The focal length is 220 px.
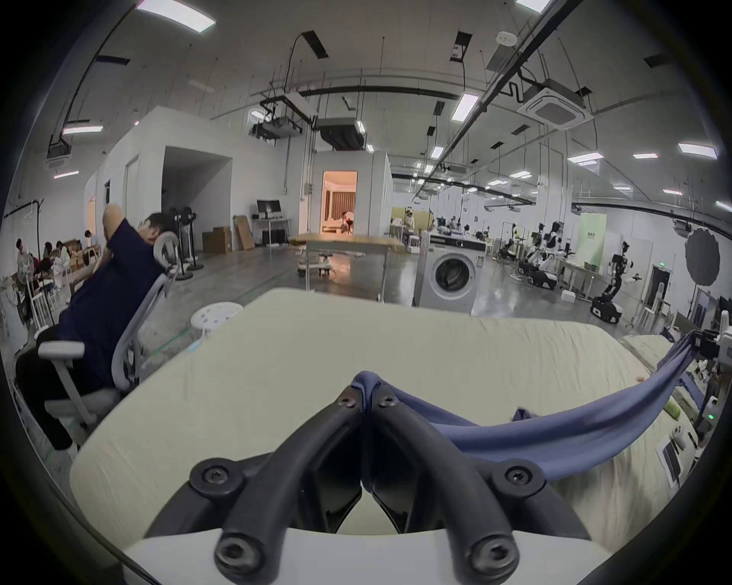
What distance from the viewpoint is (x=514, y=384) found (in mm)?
479

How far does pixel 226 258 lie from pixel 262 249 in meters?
1.244

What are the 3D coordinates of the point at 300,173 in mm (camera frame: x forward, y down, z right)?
(5582, -3531, -1963)

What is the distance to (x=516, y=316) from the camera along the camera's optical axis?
92.20 inches

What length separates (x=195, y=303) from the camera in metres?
1.912

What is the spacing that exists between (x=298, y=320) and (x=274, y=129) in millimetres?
6104

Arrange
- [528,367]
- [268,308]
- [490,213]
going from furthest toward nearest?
1. [490,213]
2. [268,308]
3. [528,367]

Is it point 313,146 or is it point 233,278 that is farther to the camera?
point 313,146

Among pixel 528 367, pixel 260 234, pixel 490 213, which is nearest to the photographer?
pixel 528 367

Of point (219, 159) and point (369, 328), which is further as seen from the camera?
point (219, 159)

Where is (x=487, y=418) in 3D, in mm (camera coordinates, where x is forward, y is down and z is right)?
(383, 282, 271)

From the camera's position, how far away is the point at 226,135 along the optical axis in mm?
3330

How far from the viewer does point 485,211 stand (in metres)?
6.988

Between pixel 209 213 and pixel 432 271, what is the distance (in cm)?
537.6

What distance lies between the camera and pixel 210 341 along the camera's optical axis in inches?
20.85

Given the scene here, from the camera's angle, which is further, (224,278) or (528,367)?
(224,278)

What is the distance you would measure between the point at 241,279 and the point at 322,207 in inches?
186.18

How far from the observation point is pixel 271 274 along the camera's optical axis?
310.7 cm

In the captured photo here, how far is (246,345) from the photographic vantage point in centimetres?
55.5

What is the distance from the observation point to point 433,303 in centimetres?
209.6

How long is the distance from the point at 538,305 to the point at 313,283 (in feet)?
11.655

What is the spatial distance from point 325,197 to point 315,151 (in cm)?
163.3

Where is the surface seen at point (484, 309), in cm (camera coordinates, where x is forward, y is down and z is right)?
(251.2, 20.7, 151.8)
